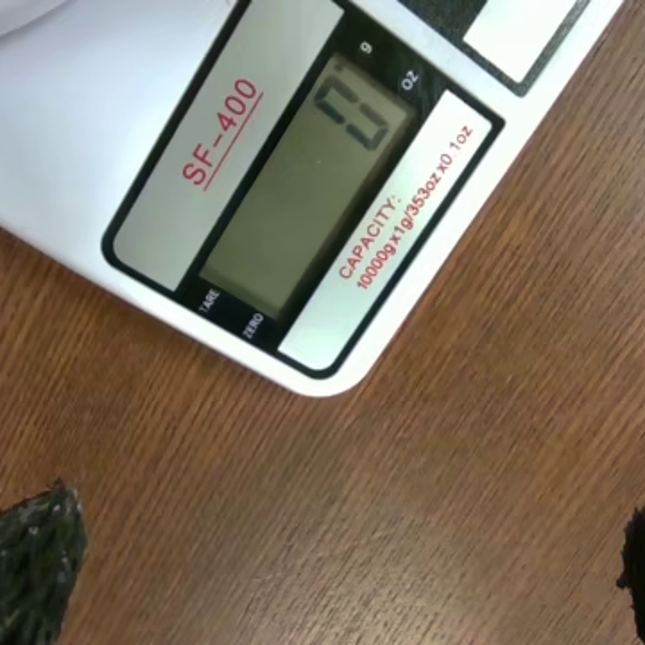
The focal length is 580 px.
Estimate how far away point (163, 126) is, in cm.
11.1
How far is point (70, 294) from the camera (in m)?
0.140
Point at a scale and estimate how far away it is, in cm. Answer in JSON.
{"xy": [242, 153], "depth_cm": 11.5}
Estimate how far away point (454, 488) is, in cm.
15.5
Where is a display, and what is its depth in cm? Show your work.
Position in the image: (346, 133)
Endpoints: (240, 297), (376, 84)
Apparent span = √((376 - 240)² + (297 - 84)²) = 253 px
Physical span ≈ 5.1 cm
Distance from the camera = focal length × physical span / apparent span = 580 × 5.1 / 253 = 11.7 cm
